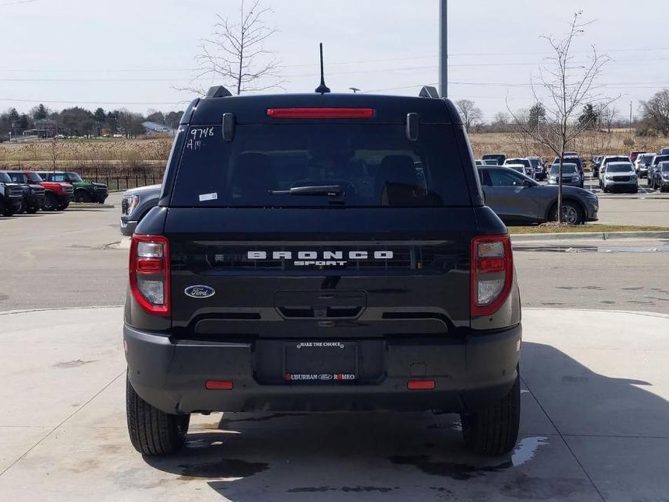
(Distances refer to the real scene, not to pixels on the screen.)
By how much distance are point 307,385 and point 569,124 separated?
2459cm

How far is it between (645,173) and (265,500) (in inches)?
2415

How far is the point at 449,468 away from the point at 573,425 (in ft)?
4.10

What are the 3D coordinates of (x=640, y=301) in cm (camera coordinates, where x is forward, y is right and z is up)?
(1129, 380, -62)

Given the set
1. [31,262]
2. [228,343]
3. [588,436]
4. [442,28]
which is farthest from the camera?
[442,28]

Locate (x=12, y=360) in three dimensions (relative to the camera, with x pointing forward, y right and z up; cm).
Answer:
(794, -284, -96)

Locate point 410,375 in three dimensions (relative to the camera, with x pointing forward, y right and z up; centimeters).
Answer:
(448, 38, -62)

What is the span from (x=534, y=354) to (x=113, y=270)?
29.3 ft

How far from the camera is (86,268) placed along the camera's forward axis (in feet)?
50.8

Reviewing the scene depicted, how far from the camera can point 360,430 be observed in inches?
235

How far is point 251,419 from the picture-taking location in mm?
6248

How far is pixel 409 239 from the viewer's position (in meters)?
4.48

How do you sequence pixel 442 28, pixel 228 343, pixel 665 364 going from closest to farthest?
pixel 228 343 → pixel 665 364 → pixel 442 28

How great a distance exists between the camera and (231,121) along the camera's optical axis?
4.76 meters

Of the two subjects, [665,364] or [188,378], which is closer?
[188,378]

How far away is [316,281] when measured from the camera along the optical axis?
4.45m

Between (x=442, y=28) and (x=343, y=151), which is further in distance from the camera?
(x=442, y=28)

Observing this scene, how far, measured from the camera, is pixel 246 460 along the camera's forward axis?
5311 millimetres

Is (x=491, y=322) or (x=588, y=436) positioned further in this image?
(x=588, y=436)

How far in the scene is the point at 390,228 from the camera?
448cm

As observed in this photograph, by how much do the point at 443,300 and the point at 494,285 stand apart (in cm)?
30

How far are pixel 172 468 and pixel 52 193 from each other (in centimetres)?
3633

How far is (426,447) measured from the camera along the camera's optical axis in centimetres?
558
